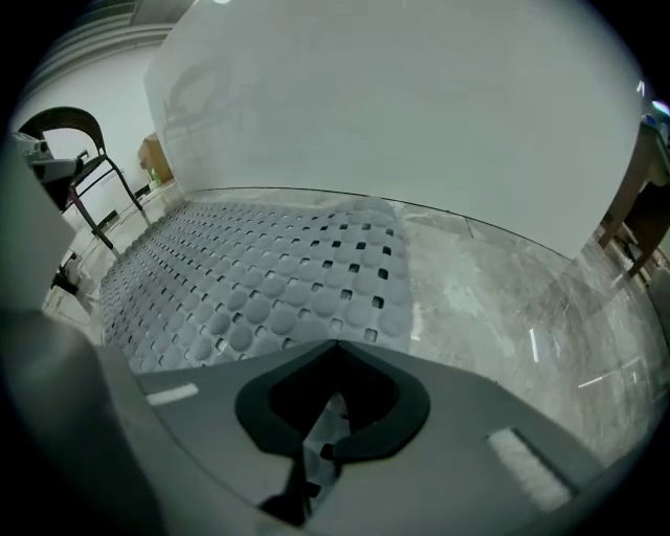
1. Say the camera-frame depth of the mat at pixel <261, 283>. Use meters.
0.142 m
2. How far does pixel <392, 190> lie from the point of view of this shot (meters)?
0.256 m
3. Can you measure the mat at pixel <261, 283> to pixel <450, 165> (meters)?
0.302 m
